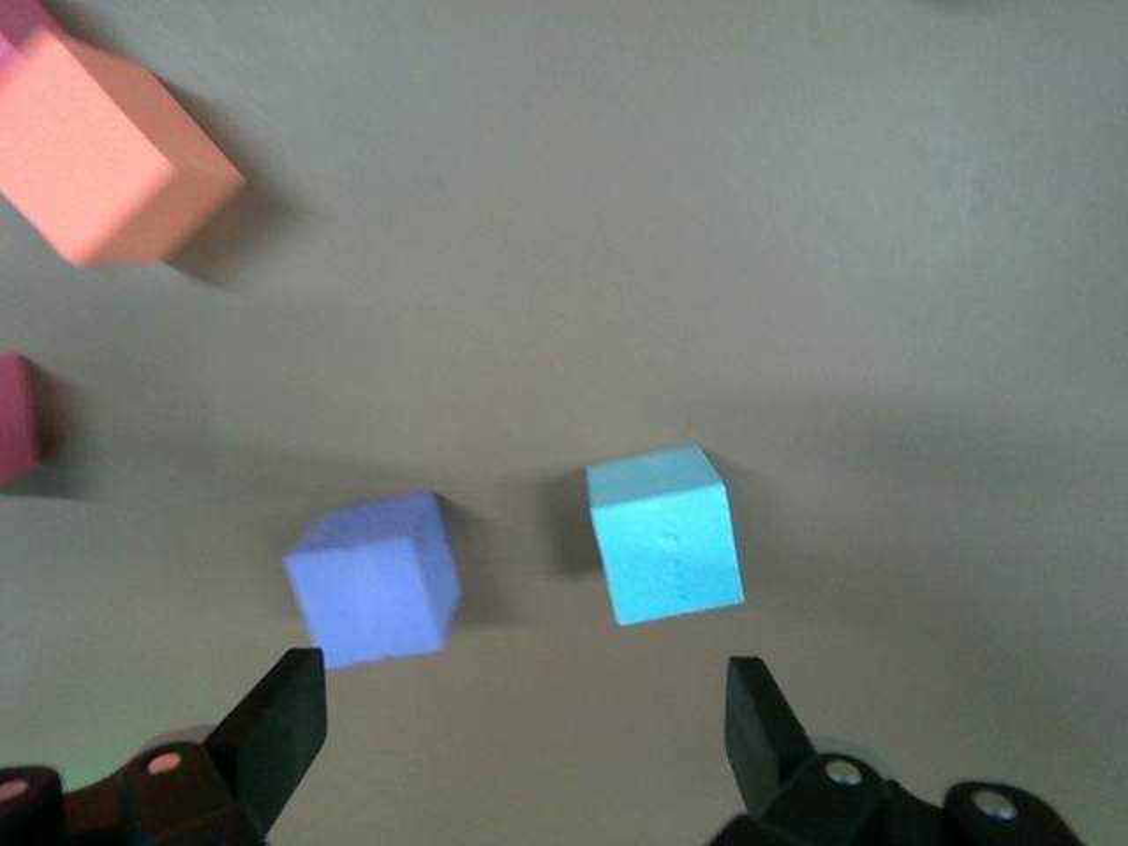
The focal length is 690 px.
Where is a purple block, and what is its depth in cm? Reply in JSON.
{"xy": [376, 575], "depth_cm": 31.0}
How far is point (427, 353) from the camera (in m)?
0.34
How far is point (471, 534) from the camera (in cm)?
36.6
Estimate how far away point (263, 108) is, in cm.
31.0
